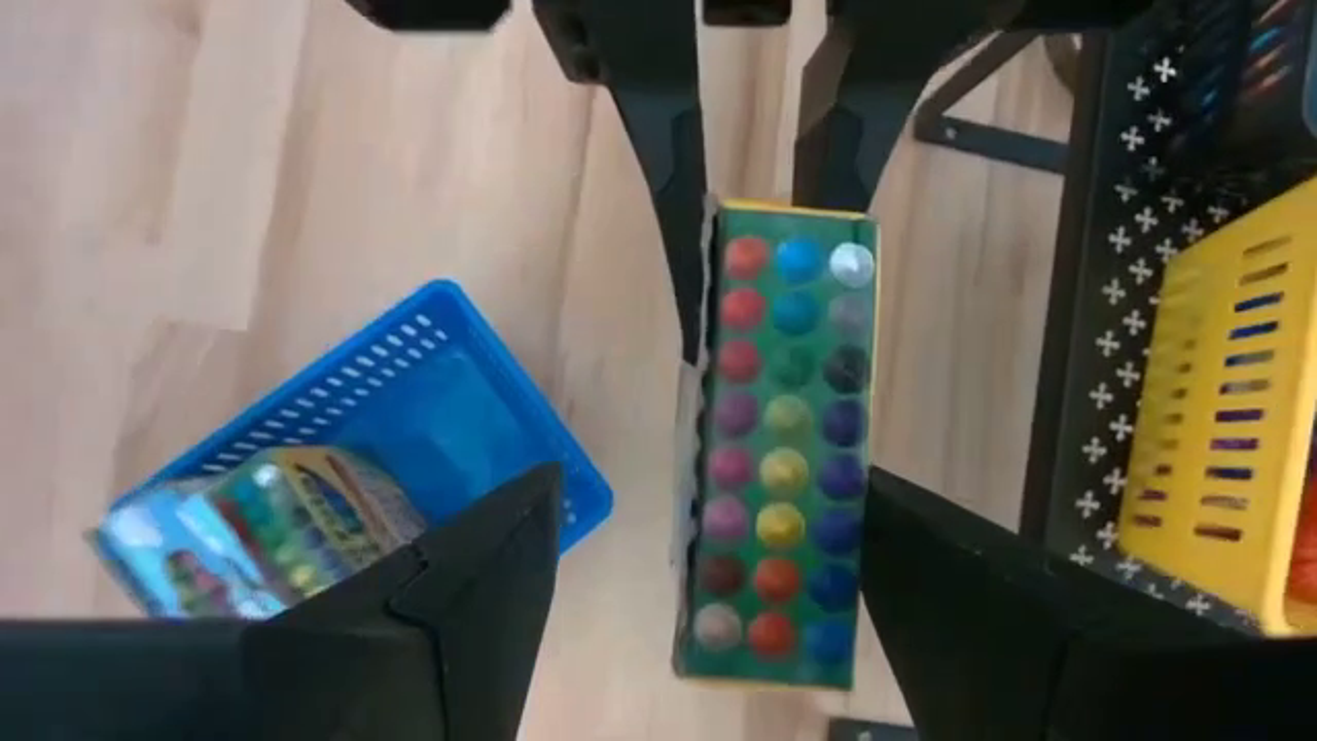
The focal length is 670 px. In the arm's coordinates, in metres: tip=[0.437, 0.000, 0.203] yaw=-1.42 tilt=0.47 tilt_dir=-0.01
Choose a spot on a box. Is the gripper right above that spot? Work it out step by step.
Box: at (780, 441)
Where the gripper would land: (716, 487)
Error right in the picture ~ 0.007 m
Error up in the picture ~ 0.008 m
Picture right, in the arm's axes = (cos(yaw), sin(yaw)) = (cos(-1.42), sin(-1.42)) = (0.150, -0.989)
Picture up, in the arm's axes = (-sin(yaw), cos(yaw)) = (0.989, 0.150)
Move = error right * picture right + error up * picture up = 0.007 * (0.150, -0.989) + 0.008 * (0.989, 0.150) = (0.009, -0.006) m
Goal = tip + move = (0.437, 0.000) + (0.009, -0.006) = (0.446, -0.006) m
Distance to move = sqrt(0.009**2 + (-0.006)**2) = 0.011 m
Lined up (within 0.02 m)? 0.011 < 0.02, so yes
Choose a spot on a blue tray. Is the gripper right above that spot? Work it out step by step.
Blue tray: at (414, 435)
Where the gripper would land: (716, 487)
Error right in the picture ~ -0.104 m
Error up in the picture ~ 0.011 m
Picture right, in the arm's axes = (cos(yaw), sin(yaw)) = (cos(-1.42), sin(-1.42)) = (0.150, -0.989)
Picture up, in the arm's axes = (-sin(yaw), cos(yaw)) = (0.989, 0.150)
Move = error right * picture right + error up * picture up = -0.104 * (0.150, -0.989) + 0.011 * (0.989, 0.150) = (-0.005, 0.105) m
Goal = tip + move = (0.437, 0.000) + (-0.005, 0.105) = (0.432, 0.105) m
Distance to move = sqrt((-0.005)**2 + 0.105**2) = 0.105 m
Lined up (within 0.02 m)? 0.105 >= 0.02, so no
